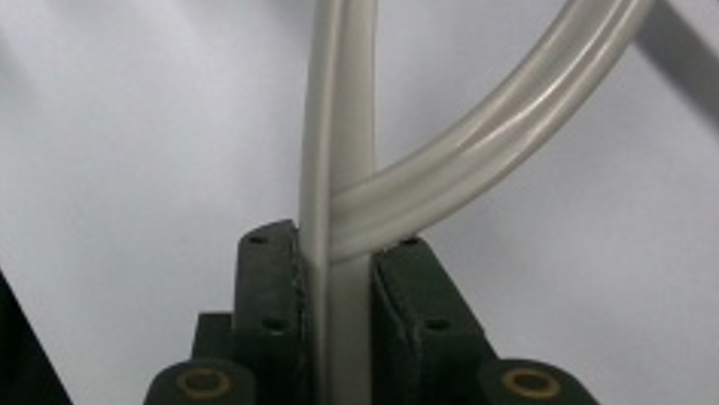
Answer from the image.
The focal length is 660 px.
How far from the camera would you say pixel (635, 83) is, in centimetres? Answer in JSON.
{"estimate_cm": 12.2}
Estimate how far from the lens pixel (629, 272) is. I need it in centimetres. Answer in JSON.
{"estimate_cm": 11.7}
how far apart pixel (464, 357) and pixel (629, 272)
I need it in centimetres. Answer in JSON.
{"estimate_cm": 5.5}
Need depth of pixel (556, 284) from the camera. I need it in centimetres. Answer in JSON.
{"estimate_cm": 11.7}
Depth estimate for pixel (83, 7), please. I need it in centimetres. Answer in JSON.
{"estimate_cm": 12.5}
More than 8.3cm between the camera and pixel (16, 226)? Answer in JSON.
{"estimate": true}
